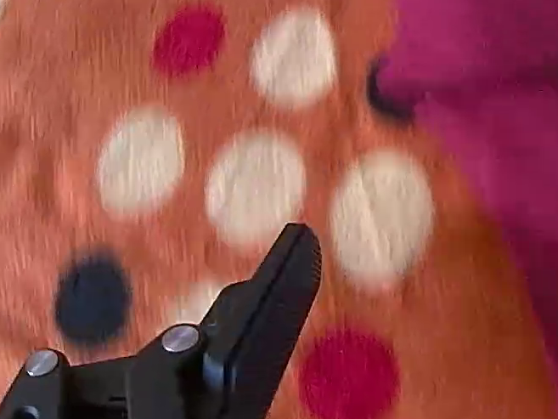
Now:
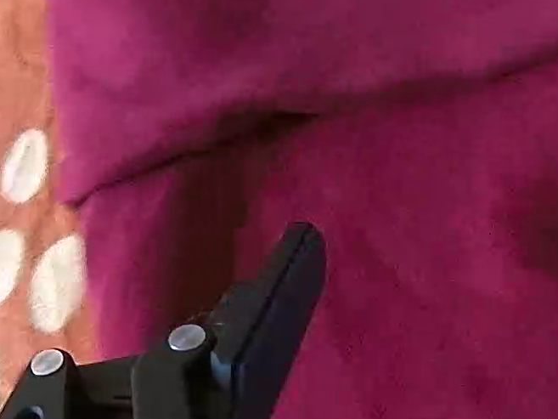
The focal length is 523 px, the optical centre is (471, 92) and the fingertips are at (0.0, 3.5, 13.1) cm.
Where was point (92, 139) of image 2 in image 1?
[481, 30]
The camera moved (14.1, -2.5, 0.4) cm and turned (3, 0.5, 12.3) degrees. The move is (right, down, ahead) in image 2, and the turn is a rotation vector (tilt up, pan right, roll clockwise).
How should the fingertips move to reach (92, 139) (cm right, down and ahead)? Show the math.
Match in image 1: (481, 30)
Lens distortion: too large to triangulate
Estimated depth ≈ 15.7 cm
Right of the camera ≈ -14.2 cm
Down from the camera ≈ 1.8 cm
From the fingertips = (right, down, depth) − fingertips = (-14.2, 1.8, 15.7) − (0.0, 3.5, 13.1) = (-14.2, -1.7, 2.6) cm
If I closed now, would that point be between the fingertips? no
